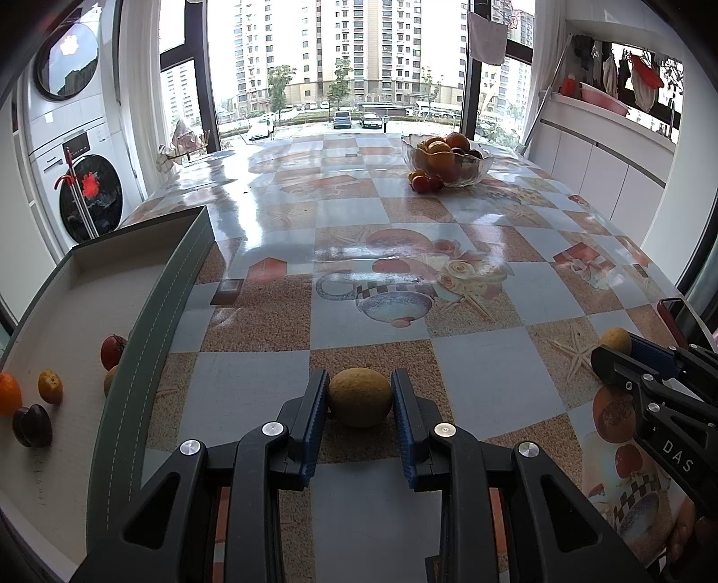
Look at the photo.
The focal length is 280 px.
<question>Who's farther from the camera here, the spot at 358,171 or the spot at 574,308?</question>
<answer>spot at 358,171</answer>
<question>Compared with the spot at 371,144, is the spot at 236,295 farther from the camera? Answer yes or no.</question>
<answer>no</answer>
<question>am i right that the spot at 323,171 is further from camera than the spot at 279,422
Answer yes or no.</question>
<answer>yes</answer>
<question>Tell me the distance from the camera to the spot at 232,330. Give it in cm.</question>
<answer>15.3</answer>
